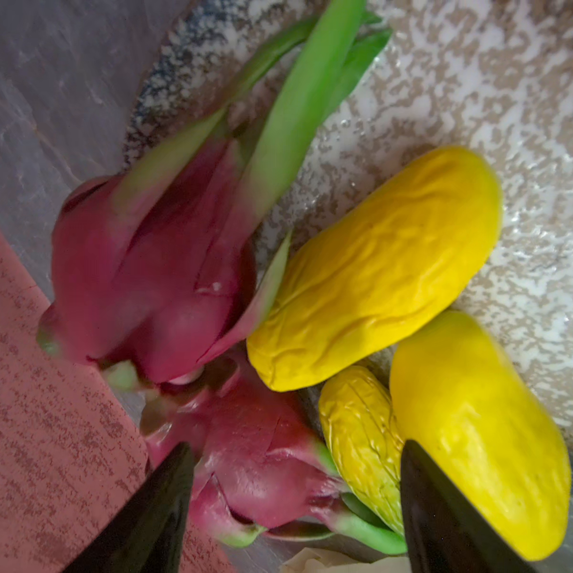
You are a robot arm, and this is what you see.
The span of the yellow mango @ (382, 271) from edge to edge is 45 mm.
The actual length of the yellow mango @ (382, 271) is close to 107 mm.
